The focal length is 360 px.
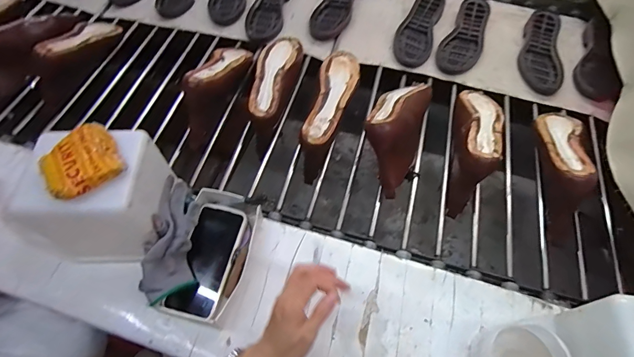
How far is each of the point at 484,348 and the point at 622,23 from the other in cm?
78.0

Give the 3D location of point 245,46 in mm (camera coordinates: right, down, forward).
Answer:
(-179, -332, 915)

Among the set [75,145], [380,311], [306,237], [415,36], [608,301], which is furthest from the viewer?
[415,36]

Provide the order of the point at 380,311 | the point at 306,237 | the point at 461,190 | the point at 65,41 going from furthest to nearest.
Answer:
the point at 65,41
the point at 461,190
the point at 306,237
the point at 380,311

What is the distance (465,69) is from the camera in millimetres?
855

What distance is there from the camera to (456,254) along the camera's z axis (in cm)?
78.5

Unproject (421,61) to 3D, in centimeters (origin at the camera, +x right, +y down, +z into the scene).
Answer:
(24.6, -27.7, 85.9)

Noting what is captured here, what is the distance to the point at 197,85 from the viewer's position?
0.67 m

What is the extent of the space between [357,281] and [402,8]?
755 millimetres

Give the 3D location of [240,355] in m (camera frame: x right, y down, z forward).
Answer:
(-0.094, 0.215, 0.443)

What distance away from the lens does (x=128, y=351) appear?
1.16m

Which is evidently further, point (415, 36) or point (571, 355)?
point (415, 36)

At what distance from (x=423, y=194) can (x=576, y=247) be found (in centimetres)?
31.7

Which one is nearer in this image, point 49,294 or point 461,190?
point 49,294

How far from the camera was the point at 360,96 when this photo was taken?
953 mm

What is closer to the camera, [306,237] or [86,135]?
[86,135]

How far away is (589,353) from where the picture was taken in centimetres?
40.8

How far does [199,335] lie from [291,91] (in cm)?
50.6

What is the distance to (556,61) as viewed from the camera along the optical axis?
854mm

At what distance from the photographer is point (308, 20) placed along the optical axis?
950 millimetres

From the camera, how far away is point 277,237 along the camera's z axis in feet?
1.96

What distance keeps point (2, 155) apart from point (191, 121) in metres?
0.35

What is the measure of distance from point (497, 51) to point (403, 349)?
0.73 metres
